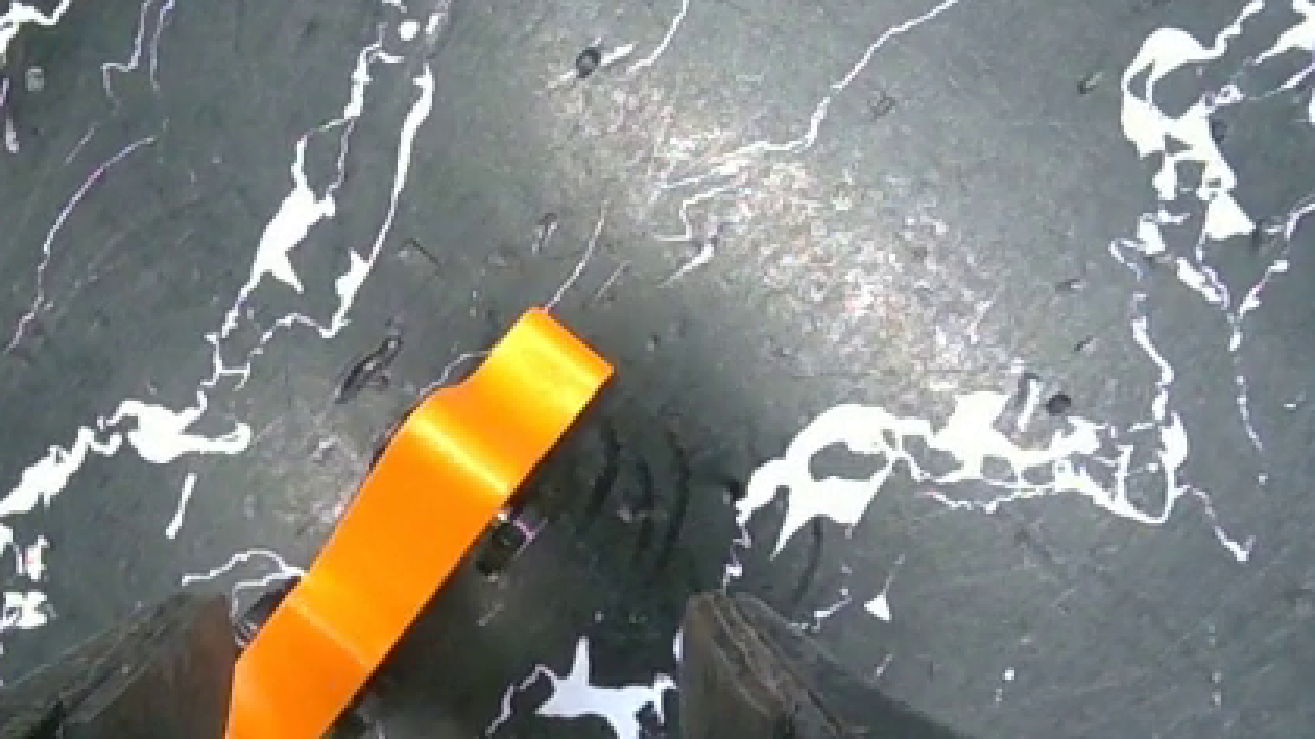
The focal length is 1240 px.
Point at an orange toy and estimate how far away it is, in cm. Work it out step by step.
Position in the image: (452, 471)
Edge pixels: (343, 519), (434, 591)
Size in pixels = √((434 - 343)² + (591 - 519)²) = 116 px
Real size ≈ 1.5 cm
Depth = focal length × real size / size in pixels = 1240 × 1.5 / 116 = 16.0 cm
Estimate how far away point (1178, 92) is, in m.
0.17
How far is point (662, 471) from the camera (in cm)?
19.2
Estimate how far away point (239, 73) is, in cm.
19.2
